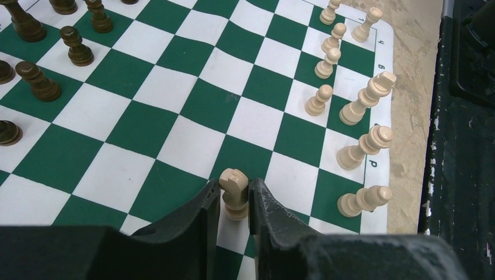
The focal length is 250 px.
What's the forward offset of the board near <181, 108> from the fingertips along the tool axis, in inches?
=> 2.5 inches
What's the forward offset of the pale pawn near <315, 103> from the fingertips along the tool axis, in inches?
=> 3.0 inches
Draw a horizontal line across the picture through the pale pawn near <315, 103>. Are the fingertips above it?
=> no
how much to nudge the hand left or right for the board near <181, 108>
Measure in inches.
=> 1.7 inches left
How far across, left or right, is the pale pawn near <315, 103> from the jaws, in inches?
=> 2.3 inches right
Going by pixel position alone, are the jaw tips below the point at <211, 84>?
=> yes
